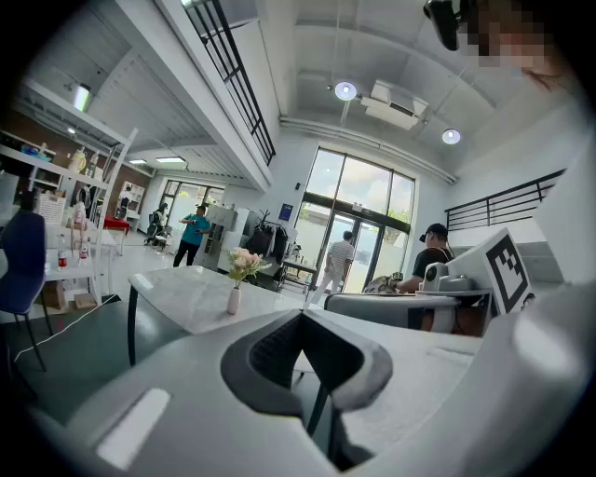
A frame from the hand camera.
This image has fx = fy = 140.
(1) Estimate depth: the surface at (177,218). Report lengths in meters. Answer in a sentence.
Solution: The camera sees the surface at (177,218) at a depth of 4.11 m.
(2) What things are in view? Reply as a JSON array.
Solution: ["gripper", "tables", "vase", "flowers", "blue chair", "people", "shelves", "black-and-white square marker", "glass doors", "ceiling lights", "railings"]
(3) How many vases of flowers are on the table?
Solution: There is one vase of flowers on the table.
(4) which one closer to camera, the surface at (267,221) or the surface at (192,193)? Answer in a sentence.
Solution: Comparing the surface at (267,221) and the surface at (192,193), the smaller distance from the camera belongs to the surface at (267,221).
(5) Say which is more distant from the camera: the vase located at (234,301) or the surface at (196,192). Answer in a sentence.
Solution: Comparing how far the vase located at (234,301) and the surface at (196,192) are from the camera, the farther is the surface at (196,192).
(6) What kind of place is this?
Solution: A bright, high-ceilinged indoor workspace
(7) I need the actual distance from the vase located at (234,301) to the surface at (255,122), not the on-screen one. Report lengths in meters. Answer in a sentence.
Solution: Going straight from the vase located at (234,301) to the surface at (255,122) covers 3.59 m.
